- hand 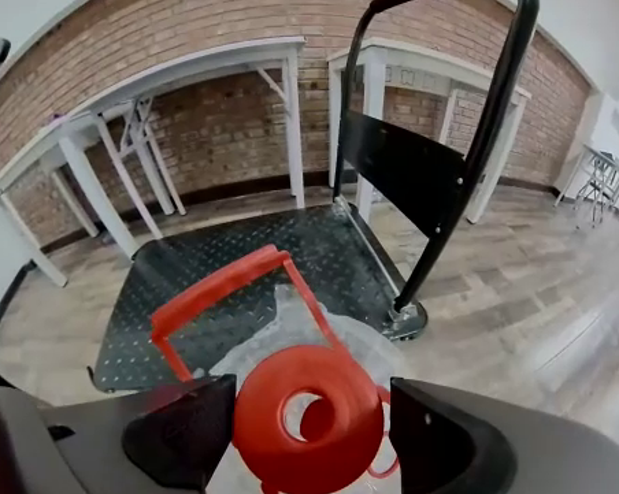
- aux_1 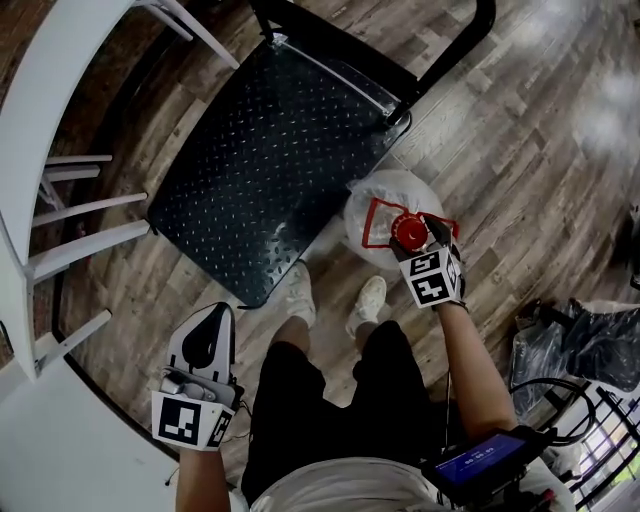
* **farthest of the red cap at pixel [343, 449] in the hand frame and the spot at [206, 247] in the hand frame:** the spot at [206, 247] in the hand frame
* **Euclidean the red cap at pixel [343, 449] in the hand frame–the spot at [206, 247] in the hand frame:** 726 millimetres
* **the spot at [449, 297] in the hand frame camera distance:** 673 millimetres
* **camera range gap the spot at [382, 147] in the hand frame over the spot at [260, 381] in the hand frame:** 335 millimetres
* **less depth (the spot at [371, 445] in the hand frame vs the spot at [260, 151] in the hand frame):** the spot at [371, 445] in the hand frame
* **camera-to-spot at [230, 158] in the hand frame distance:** 1178 millimetres
